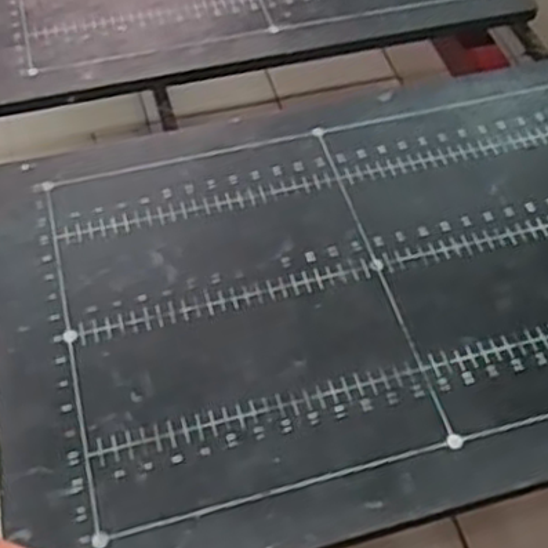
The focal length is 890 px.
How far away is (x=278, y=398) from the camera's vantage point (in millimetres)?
663

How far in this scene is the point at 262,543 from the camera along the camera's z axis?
23.96 inches

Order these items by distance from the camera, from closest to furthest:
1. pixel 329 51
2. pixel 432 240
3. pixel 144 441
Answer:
pixel 144 441
pixel 432 240
pixel 329 51

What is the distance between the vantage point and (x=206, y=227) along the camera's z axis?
30.02 inches

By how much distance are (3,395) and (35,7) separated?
46.0 centimetres

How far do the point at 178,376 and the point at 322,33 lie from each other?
1.329ft

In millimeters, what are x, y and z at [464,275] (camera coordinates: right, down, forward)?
(154, 1, 725)

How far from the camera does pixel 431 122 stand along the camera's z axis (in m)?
0.815

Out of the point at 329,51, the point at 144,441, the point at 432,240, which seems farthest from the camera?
the point at 329,51

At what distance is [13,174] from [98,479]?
29.8 centimetres

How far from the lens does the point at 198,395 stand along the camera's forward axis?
669 millimetres

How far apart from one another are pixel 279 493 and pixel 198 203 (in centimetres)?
26.4

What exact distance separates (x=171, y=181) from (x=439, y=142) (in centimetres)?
24.6

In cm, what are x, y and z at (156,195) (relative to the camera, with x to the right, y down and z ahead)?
(-10.3, -6.9, 78.1)

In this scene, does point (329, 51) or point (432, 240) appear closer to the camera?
point (432, 240)

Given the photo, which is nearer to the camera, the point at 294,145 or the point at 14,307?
the point at 14,307

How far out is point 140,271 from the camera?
0.734 metres

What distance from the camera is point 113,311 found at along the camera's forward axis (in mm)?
712

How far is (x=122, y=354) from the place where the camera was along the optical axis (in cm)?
69.4

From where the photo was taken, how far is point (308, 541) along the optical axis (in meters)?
0.612

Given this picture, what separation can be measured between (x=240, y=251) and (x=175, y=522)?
223 mm

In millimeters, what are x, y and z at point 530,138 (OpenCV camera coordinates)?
(235, -124, 806)

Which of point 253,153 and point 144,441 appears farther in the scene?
point 253,153
